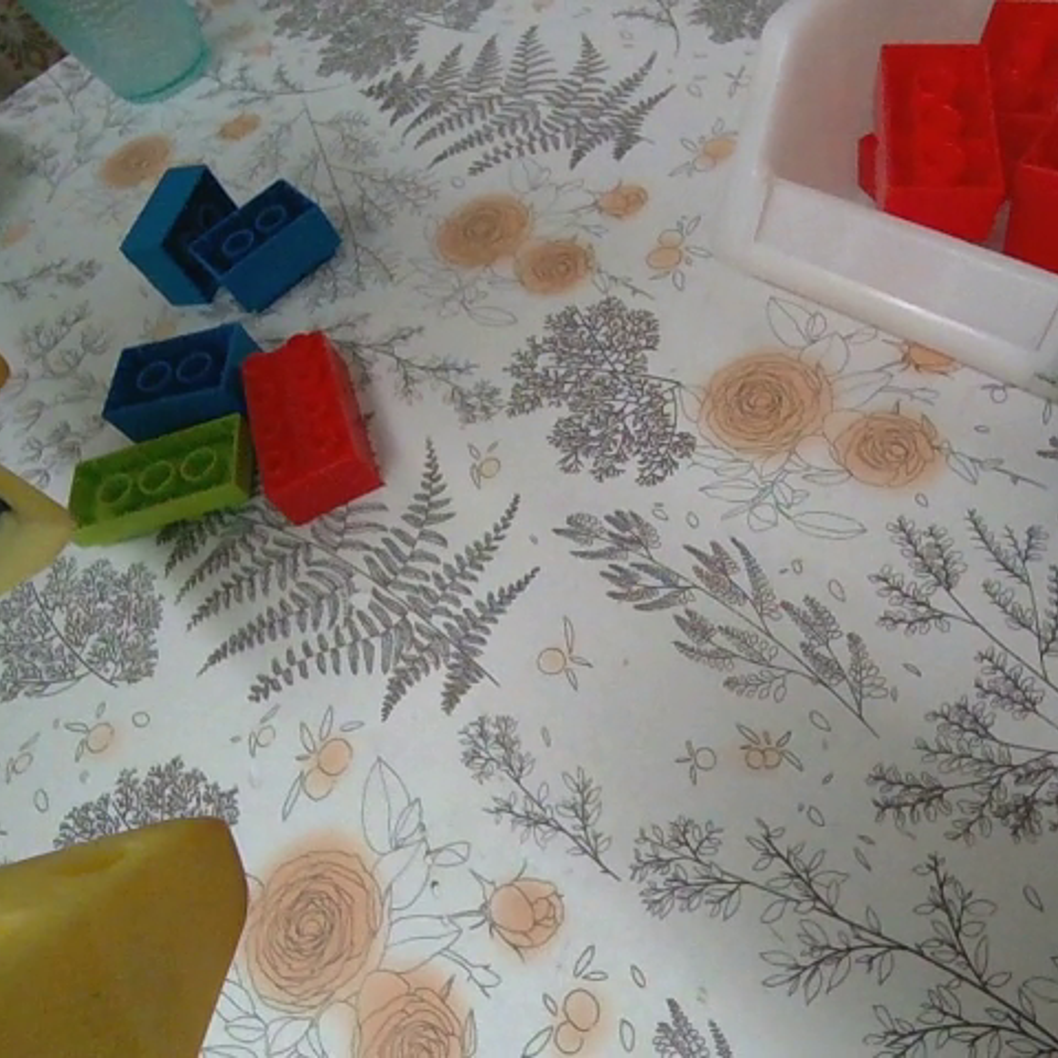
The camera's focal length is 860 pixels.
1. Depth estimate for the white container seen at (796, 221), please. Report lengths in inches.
In camera coordinates, the white container seen at (796, 221) has a depth of 10.0 inches.
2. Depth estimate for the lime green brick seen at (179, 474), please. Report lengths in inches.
In camera coordinates, the lime green brick seen at (179, 474) has a depth of 11.6 inches.
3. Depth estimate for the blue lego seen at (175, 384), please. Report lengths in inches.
In camera coordinates, the blue lego seen at (175, 384) has a depth of 12.1 inches.
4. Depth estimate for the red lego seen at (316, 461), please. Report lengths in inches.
In camera coordinates, the red lego seen at (316, 461) has a depth of 10.7 inches.
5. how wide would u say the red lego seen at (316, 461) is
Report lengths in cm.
The red lego seen at (316, 461) is approximately 3.5 centimetres in width.
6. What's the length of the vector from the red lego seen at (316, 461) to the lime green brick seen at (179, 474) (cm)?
Taking depth into account, the red lego seen at (316, 461) and the lime green brick seen at (179, 474) are 6.1 centimetres apart.
